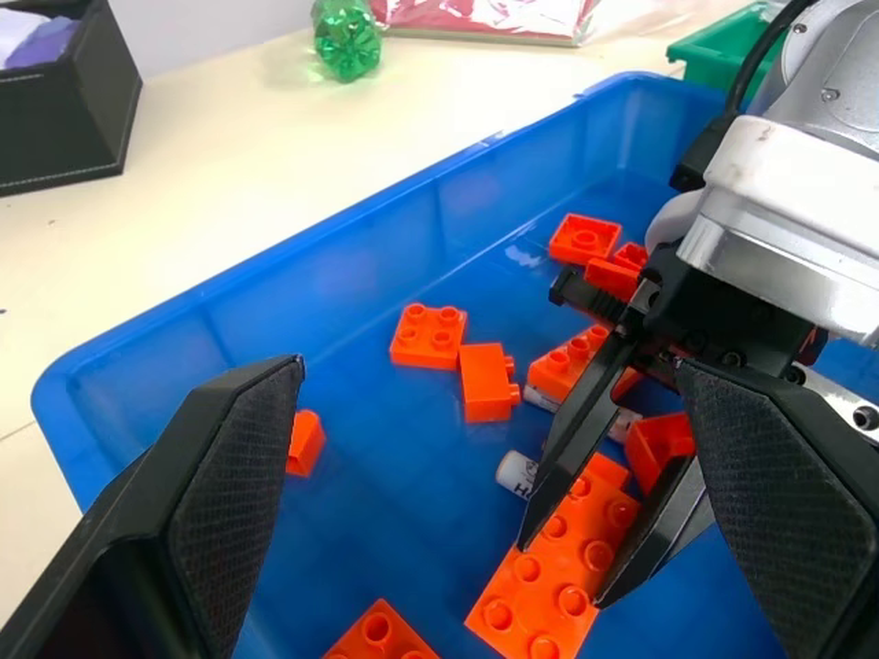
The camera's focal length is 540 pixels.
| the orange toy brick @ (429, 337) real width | 29 mm |
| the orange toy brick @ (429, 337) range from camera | 239 mm |
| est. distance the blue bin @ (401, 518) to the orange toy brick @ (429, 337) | 81 mm |
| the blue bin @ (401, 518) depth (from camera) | 190 mm |
